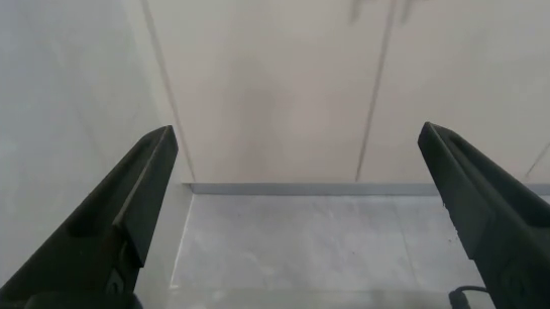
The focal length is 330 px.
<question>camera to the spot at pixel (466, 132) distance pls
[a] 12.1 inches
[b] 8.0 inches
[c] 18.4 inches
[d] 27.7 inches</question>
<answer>d</answer>
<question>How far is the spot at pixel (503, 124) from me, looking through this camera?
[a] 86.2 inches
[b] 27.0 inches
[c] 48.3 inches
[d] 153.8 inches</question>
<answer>b</answer>
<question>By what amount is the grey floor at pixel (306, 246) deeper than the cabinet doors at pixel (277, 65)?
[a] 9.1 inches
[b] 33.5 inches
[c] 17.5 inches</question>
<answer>a</answer>
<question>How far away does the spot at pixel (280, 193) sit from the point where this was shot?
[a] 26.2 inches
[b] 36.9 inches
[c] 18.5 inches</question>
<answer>b</answer>
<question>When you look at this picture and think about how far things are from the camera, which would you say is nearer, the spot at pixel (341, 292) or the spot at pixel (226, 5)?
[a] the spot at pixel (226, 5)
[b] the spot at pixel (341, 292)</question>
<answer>a</answer>
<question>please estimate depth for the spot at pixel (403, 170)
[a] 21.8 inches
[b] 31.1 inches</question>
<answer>b</answer>
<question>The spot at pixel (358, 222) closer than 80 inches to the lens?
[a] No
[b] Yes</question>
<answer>b</answer>
